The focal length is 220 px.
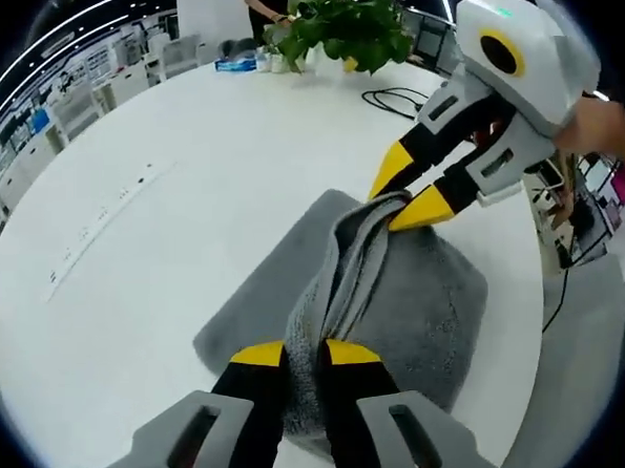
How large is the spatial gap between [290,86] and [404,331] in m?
0.547

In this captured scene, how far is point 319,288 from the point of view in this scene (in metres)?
0.127

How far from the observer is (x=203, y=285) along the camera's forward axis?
170 mm

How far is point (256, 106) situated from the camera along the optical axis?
0.371 metres

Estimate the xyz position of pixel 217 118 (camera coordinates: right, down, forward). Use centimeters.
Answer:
(-17.1, -21.1, 33.9)

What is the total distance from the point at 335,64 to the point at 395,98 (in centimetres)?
18.1

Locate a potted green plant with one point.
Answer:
(347,28)

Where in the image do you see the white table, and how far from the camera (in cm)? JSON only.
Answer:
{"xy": [173, 195], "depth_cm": 22.6}

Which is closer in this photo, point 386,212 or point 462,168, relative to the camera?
point 462,168

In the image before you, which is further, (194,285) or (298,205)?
(298,205)

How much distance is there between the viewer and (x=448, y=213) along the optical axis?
0.390 feet

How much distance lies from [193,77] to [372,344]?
0.871 m

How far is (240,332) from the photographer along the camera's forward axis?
0.448 feet

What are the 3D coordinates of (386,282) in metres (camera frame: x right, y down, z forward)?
(0.050, 0.033, 0.144)

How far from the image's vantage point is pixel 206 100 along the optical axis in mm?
398

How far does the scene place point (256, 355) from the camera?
85 millimetres

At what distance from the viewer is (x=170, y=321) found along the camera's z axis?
0.148 meters

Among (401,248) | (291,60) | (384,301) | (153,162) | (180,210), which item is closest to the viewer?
(384,301)

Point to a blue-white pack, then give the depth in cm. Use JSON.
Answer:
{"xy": [236, 62], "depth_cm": 53.1}

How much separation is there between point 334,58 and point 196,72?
0.557m

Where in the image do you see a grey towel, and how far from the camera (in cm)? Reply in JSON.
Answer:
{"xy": [416, 300], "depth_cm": 13.8}
